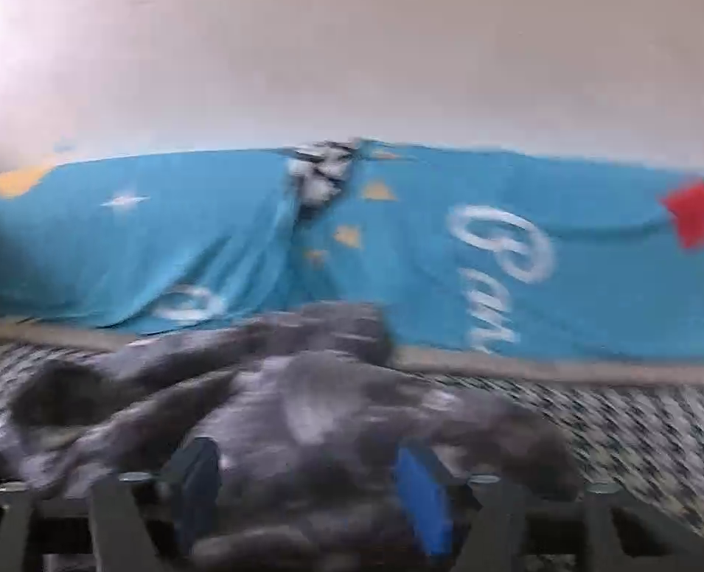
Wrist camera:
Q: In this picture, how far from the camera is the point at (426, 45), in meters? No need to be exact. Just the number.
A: 0.49
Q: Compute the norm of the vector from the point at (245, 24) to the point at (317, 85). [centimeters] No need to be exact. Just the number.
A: 10
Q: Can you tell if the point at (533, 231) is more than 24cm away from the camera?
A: Yes
